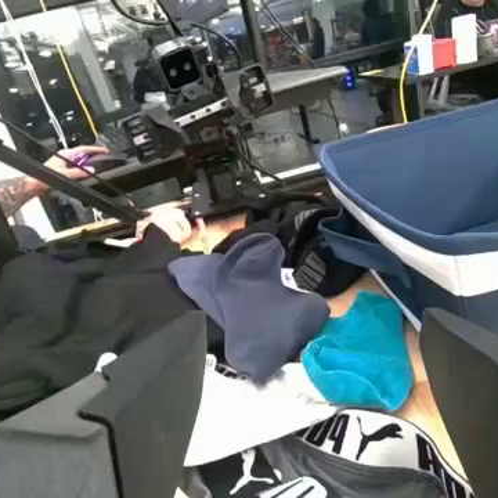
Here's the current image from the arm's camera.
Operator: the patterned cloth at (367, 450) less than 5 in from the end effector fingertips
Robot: no
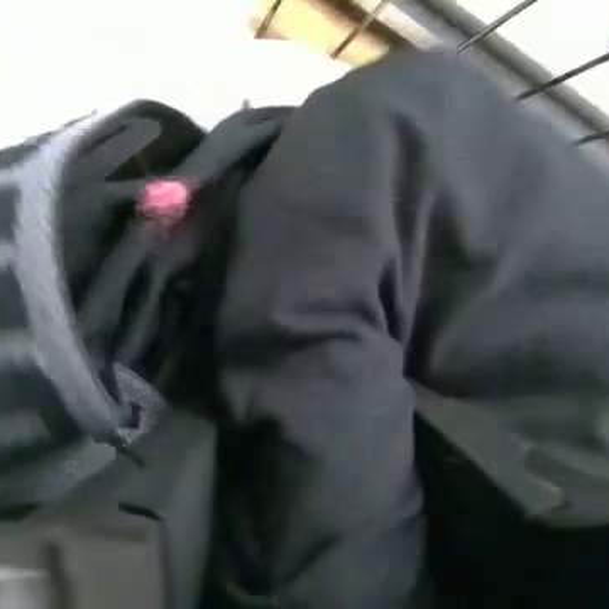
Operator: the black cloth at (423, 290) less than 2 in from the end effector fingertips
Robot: yes
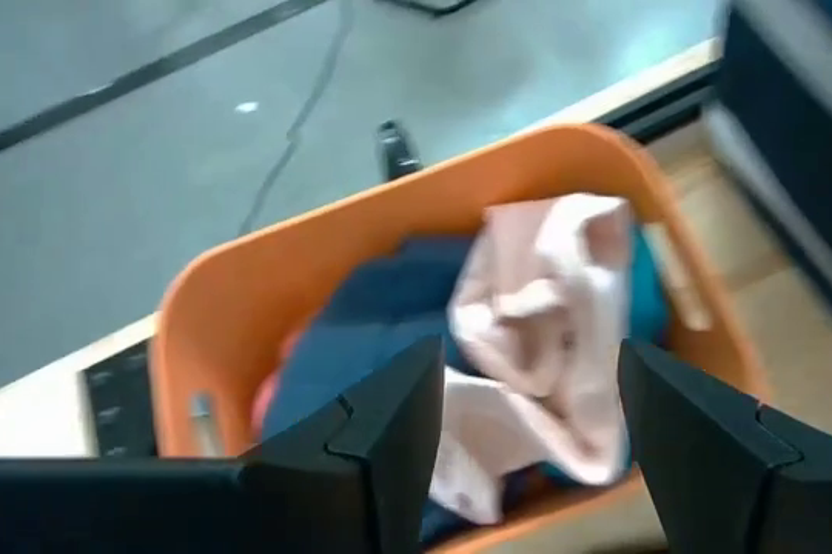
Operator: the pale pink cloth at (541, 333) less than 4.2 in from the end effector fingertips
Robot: yes
